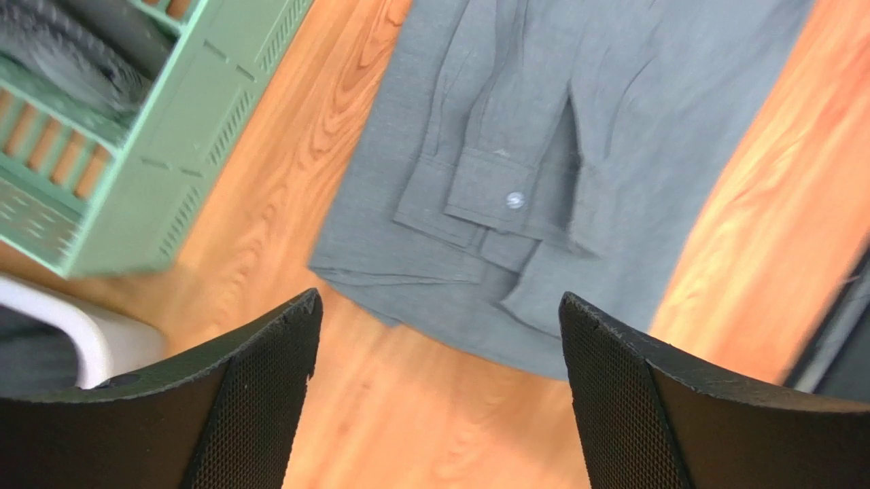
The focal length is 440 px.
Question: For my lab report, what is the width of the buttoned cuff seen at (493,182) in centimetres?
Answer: 5.5 cm

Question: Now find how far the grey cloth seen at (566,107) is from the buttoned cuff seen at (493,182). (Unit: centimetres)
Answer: 7.5 cm

